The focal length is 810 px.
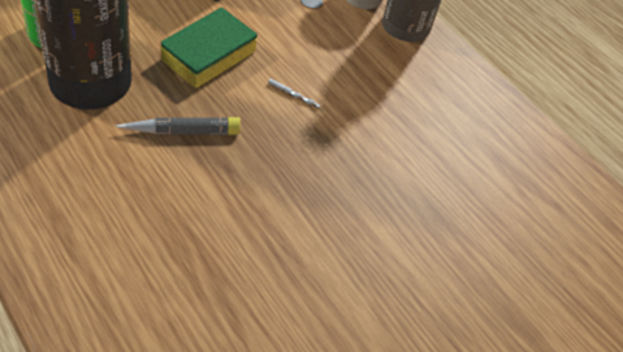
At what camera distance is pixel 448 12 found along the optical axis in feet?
7.519

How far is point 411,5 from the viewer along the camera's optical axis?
2.969 ft

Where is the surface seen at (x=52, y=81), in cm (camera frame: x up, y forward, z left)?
(9.7, 80.0, 26.2)

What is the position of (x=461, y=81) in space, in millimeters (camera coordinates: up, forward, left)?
(104, 915, -164)

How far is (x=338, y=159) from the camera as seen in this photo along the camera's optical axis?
2.693 feet

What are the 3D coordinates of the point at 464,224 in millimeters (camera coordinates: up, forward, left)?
(-46, 793, -146)

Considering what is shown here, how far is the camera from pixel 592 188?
843mm

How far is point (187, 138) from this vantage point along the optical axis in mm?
810

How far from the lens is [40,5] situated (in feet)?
2.373

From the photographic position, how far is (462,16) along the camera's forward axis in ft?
7.511

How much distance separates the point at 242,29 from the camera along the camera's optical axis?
0.881 m

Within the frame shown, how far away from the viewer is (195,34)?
0.867m
